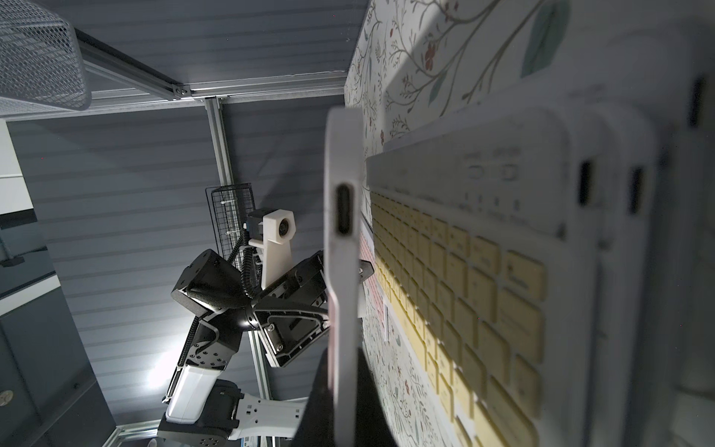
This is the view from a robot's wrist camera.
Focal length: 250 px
Tell me if the spot at (249, 189) is farther away than the spot at (271, 307).
Yes.
Is the spot at (285, 280) in front of the spot at (166, 369), as seen from the camera?
Yes.
What's the z-distance of the spot at (127, 91) from the camera, in cm?
Roughly 61.3 centimetres.
What's the distance to the spot at (315, 166) from the camera position, in cm?
Roughly 75.2 centimetres.
how far between the spot at (127, 91) and the spot at (271, 307)
Give it in cm.
Roughly 74.6 centimetres.
What's the range from the camera to the spot at (316, 293), in cm?
Roughly 32.5 centimetres.
